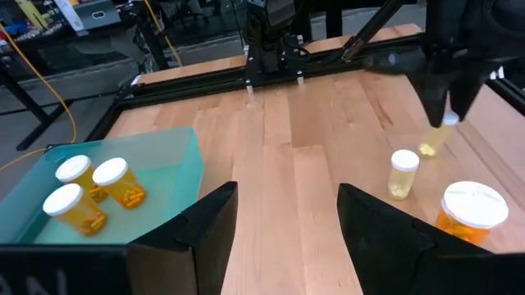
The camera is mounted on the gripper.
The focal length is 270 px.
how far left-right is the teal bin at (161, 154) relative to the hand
17.9 cm left
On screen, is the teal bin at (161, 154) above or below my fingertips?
Above
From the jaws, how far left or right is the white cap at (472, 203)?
17.0 cm right
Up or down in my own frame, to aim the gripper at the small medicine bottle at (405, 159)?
Down
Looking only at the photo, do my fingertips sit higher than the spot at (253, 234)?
Yes
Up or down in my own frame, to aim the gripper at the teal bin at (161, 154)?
Down
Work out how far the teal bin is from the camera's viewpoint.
About 42.8 cm
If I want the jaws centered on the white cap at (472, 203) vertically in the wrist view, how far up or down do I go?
6.6 cm down
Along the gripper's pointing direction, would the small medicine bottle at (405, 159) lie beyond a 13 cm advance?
Yes
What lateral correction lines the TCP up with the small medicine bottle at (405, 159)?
13.9 cm right
